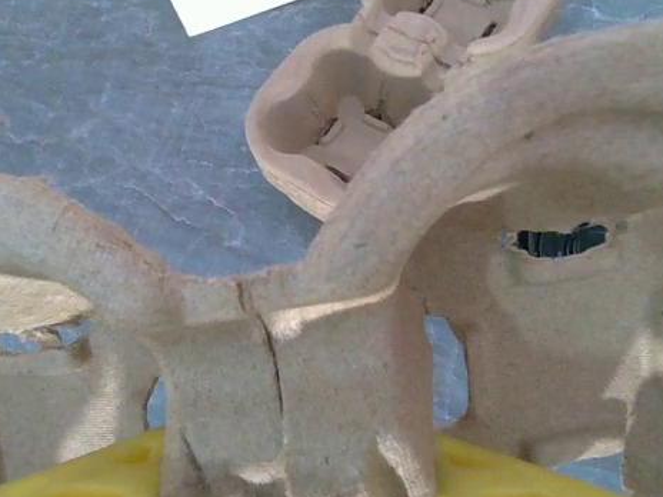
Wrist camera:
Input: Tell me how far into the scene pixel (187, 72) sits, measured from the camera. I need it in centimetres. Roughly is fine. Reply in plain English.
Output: Seen from the camera, pixel (187, 72) lies at a depth of 41 cm.
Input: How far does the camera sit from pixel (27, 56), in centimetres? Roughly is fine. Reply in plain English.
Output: Pixel (27, 56) has a depth from the camera of 44 cm.
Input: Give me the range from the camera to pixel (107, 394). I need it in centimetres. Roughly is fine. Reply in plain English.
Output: From where the picture was taken, pixel (107, 394) is about 10 cm away.
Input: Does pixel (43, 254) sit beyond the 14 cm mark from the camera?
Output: no
